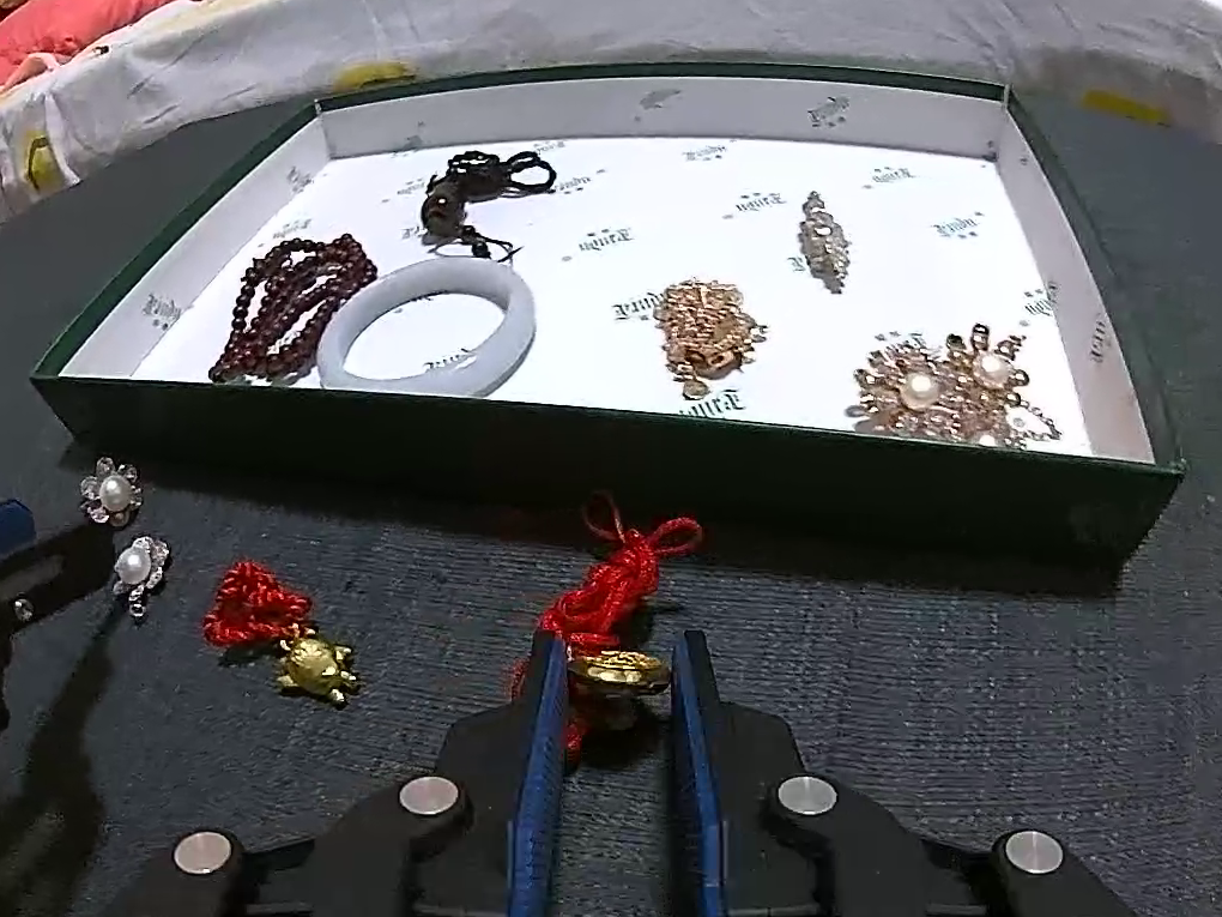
Tell me the width of the gold charm at (711, 335) in the real world. About 1.0 inches, judging by the image.
closer to camera: the gold charm at (711, 335) or the red knotted tassel at (584, 616)? The red knotted tassel is closest.
